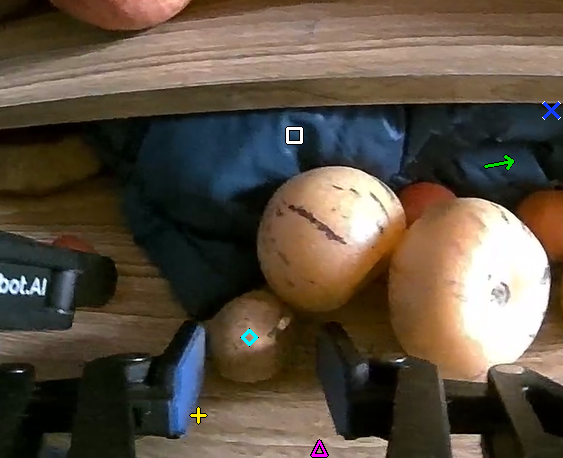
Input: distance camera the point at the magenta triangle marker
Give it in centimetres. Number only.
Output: 15.2
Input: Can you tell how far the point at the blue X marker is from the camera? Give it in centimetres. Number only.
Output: 15.4
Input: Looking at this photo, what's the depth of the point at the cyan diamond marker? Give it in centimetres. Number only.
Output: 15.8
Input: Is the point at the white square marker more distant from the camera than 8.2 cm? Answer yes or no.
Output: Yes.
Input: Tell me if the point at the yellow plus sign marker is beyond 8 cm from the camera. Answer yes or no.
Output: Yes.
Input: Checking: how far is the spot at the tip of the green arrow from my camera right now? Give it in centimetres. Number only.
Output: 17.4
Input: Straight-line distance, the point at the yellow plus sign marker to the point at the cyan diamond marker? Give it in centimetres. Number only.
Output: 3.3
